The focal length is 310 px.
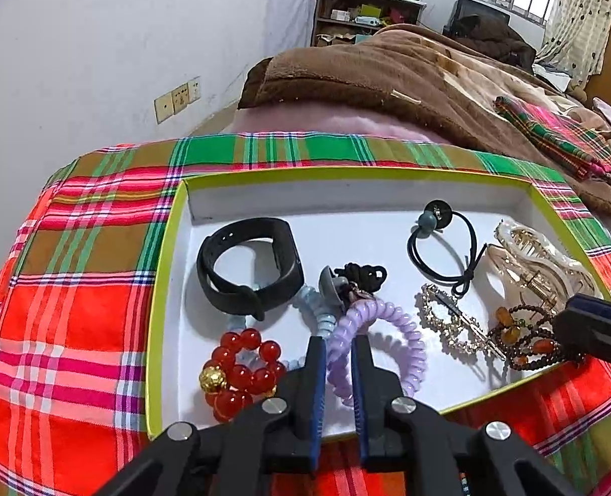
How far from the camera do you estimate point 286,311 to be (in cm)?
15.5

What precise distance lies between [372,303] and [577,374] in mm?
157

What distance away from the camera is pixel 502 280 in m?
0.164

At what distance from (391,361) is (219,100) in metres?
1.343

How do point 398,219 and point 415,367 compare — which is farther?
point 398,219

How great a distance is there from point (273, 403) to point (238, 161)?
0.211m

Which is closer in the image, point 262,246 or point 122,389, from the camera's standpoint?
point 122,389

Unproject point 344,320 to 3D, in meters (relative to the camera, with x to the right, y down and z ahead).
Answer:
(0.017, 0.031, 0.130)

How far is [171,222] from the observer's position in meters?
0.156

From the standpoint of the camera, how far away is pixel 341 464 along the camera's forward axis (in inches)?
4.26

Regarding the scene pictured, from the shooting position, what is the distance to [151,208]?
0.681 feet

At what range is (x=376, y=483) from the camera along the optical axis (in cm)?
10.2

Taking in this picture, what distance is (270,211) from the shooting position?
0.203 meters

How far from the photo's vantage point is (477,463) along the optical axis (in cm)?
5.5

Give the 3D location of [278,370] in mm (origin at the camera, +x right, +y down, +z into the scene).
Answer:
(-12, 49, 118)

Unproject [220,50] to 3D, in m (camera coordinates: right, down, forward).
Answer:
(-0.370, -0.815, 1.058)

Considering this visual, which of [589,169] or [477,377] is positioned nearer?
[477,377]

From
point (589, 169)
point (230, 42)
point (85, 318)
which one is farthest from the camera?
point (230, 42)

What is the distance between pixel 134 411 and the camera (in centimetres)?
11.5

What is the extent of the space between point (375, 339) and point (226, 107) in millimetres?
1365

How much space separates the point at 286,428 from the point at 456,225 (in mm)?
194

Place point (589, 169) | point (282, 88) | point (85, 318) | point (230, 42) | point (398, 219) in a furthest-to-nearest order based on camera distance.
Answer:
point (230, 42), point (589, 169), point (282, 88), point (398, 219), point (85, 318)

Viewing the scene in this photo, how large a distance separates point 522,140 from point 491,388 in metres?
0.559
